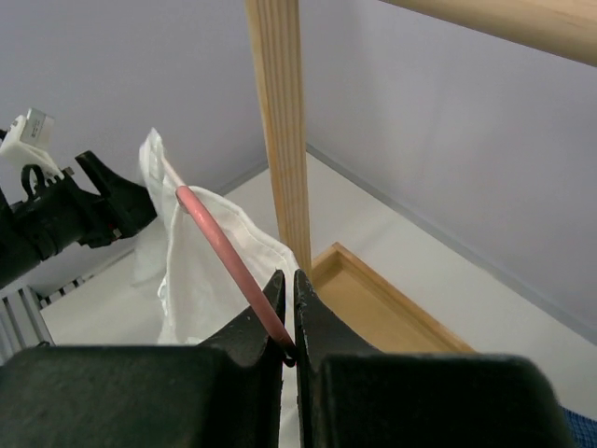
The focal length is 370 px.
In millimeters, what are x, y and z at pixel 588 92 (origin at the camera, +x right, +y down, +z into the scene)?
(362, -168, 452)

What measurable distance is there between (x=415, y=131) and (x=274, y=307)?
0.672m

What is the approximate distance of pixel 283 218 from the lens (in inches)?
19.37

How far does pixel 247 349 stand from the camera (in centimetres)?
7.3

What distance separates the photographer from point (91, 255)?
2.656ft

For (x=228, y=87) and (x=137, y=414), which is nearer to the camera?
(x=137, y=414)

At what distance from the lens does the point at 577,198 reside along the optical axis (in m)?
0.534

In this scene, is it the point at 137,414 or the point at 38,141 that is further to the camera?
the point at 38,141

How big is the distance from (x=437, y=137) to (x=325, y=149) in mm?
362

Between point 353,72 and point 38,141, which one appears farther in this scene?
point 353,72

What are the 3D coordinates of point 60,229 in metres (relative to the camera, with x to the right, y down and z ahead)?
(-0.240, 0.002, 0.364)

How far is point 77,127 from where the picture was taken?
645 mm

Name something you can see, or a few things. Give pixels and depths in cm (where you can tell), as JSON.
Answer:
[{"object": "hanger", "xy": [222, 250]}, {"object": "wooden post", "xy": [278, 122], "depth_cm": 37.5}]

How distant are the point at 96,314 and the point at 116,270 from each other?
0.333 feet

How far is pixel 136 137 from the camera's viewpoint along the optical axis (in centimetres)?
73.1

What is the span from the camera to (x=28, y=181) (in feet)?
1.184

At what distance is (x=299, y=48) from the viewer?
339mm

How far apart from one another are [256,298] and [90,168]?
352mm
